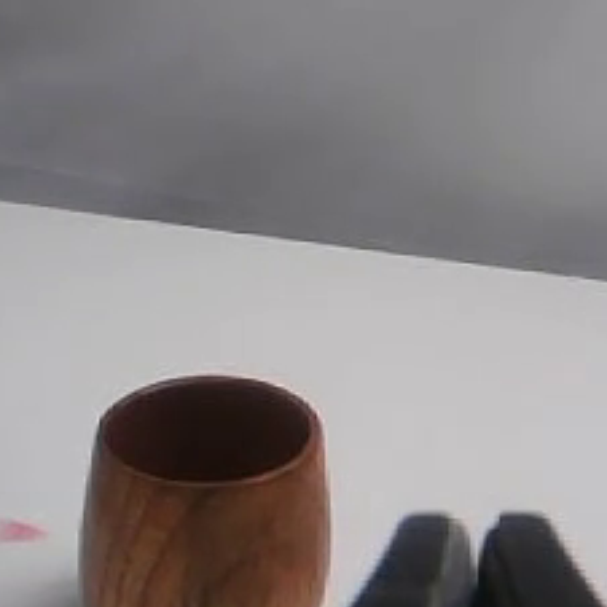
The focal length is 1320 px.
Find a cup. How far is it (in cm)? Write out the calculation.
Position in the image: (200, 533)
Edges: (81, 535), (329, 535)
Span in pixels = 329 − 81 = 248 px
True span ≈ 7.1 cm
Distance from the camera = focal length × true span / span in pixels = 1320 × 7.1 / 248 = 37.8 cm
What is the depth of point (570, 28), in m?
0.77
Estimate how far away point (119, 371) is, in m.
0.58
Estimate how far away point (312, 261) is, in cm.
70.9
